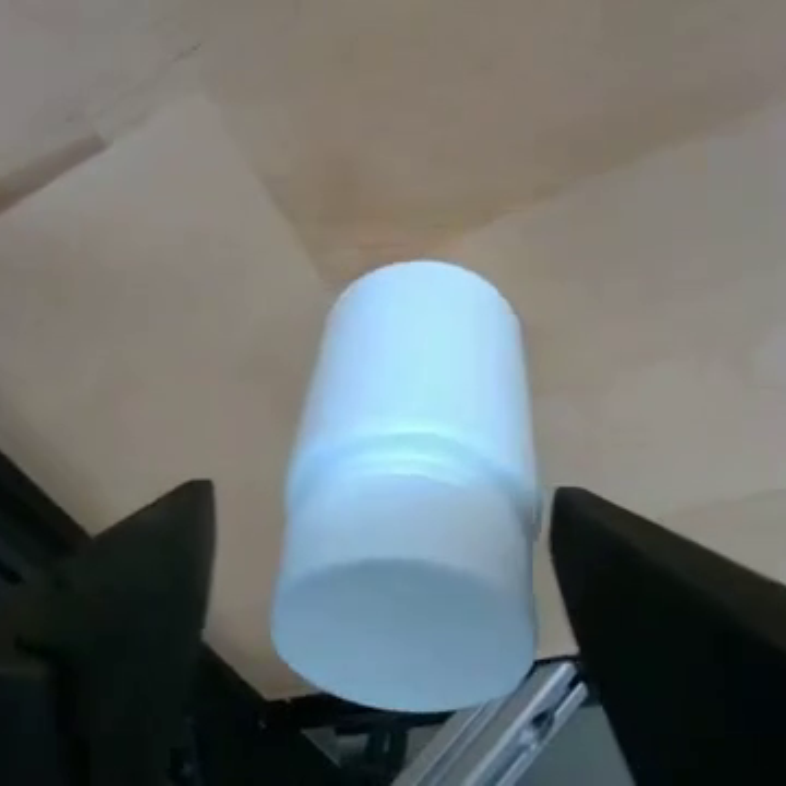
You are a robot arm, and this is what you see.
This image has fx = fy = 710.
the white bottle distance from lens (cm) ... 10.4
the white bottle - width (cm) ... 4.0
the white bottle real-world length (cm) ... 8.2
